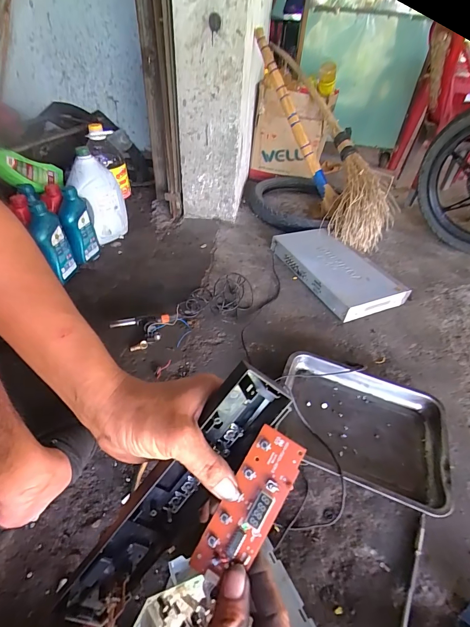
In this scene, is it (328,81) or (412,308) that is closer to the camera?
(412,308)

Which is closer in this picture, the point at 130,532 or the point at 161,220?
the point at 130,532

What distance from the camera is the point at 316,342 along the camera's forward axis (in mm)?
882

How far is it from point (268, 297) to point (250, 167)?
3.118ft

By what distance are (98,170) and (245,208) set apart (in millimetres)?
626

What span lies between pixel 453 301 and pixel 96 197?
123.0cm

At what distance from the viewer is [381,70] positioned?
195.4 centimetres

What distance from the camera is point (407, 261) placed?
1233mm

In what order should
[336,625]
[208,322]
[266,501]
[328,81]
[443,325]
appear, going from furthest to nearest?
[328,81], [443,325], [208,322], [336,625], [266,501]

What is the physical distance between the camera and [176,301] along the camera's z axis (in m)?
0.920

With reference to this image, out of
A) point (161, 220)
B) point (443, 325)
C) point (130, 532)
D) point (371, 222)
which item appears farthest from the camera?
point (161, 220)

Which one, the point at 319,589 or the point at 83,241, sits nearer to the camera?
the point at 319,589

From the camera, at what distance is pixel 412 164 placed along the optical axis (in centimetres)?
172.4

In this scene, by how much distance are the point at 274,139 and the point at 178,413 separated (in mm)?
1600

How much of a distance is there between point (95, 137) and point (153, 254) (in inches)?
17.80

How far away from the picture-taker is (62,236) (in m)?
0.977

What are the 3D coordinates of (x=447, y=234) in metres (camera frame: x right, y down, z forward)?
(0.866, -0.321, 1.325)

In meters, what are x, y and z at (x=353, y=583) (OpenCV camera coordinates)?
(0.189, 0.430, 0.516)

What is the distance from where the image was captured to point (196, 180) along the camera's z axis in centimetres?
121.5

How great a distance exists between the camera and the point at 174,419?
246mm

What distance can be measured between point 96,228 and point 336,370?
909 mm

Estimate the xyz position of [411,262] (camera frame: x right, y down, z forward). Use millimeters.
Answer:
(667, -194, 1225)

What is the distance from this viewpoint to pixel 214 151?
3.759 ft
